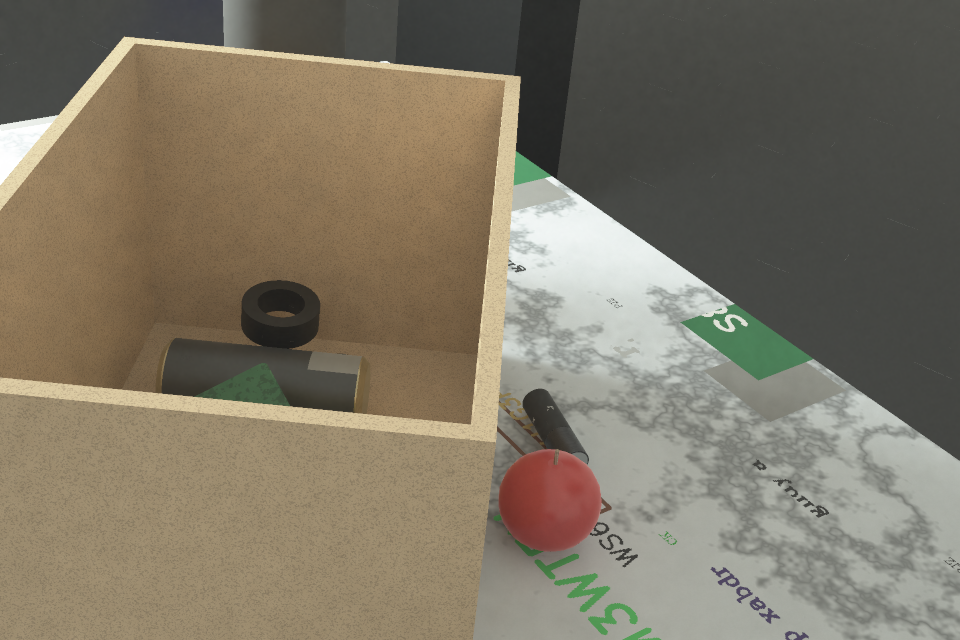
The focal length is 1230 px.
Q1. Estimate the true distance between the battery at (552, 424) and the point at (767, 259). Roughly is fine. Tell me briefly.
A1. Straight line: 170 cm.

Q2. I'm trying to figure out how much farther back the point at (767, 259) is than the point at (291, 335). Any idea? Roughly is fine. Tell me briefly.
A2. About 161 cm further away.

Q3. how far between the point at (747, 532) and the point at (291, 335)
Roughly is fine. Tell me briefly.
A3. Looks like 32 cm.

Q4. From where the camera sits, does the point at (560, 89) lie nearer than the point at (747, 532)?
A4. No.

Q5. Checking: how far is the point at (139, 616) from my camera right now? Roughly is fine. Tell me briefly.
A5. Depth: 55 cm.

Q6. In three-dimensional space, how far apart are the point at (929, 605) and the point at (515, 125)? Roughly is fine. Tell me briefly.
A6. About 38 cm apart.

